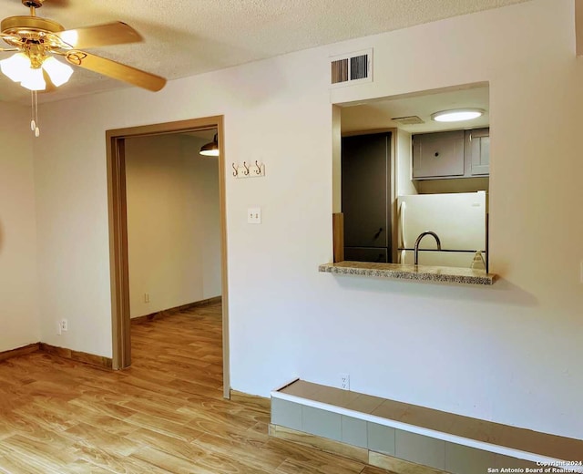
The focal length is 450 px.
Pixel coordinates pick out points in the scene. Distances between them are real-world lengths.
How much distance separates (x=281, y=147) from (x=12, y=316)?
323 centimetres

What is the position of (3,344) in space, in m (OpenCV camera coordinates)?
(-2.73, 1.01, 4.25)

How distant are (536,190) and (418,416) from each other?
4.44 ft

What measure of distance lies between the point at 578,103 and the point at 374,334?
1622 millimetres

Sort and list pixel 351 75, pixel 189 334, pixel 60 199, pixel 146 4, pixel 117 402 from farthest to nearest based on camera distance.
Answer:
pixel 189 334 > pixel 60 199 > pixel 117 402 > pixel 351 75 > pixel 146 4

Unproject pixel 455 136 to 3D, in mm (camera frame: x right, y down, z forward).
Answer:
(1702, -1048, 4676)

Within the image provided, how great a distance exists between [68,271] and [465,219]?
3.77 meters

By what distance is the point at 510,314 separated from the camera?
2.35 metres

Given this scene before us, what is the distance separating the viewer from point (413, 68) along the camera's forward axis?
254 cm

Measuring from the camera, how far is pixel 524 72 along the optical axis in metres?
2.26

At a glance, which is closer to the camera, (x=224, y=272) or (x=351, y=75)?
(x=351, y=75)

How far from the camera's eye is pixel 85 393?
3465 mm

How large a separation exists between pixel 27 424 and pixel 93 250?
157cm

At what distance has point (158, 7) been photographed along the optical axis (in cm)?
225

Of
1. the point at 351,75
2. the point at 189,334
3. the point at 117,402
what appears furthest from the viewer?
the point at 189,334

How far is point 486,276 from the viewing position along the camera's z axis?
7.50 feet

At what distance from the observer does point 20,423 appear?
2967 mm

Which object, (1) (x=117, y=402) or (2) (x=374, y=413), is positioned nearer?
(2) (x=374, y=413)

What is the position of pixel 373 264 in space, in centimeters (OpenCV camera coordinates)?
(51, 17, 281)

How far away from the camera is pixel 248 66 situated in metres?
3.12

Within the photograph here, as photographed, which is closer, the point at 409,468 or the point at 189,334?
the point at 409,468

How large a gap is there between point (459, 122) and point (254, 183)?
7.65 feet

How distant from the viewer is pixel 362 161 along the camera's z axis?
483cm
